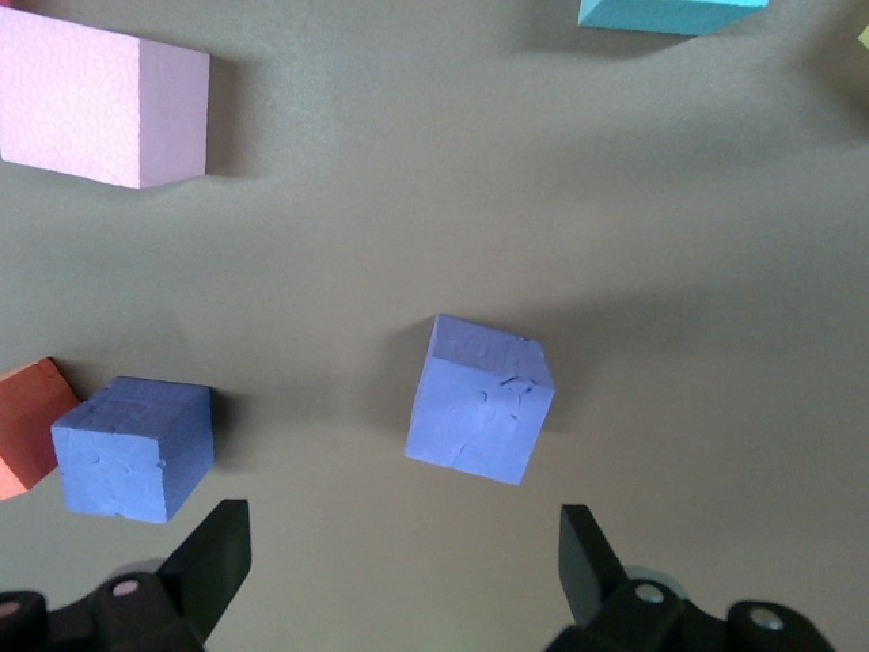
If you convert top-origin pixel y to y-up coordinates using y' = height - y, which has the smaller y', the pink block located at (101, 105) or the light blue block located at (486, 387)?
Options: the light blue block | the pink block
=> the light blue block
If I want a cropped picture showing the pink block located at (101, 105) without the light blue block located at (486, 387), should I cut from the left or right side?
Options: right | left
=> right
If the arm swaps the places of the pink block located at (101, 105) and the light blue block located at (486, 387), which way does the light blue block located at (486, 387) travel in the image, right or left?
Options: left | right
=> left
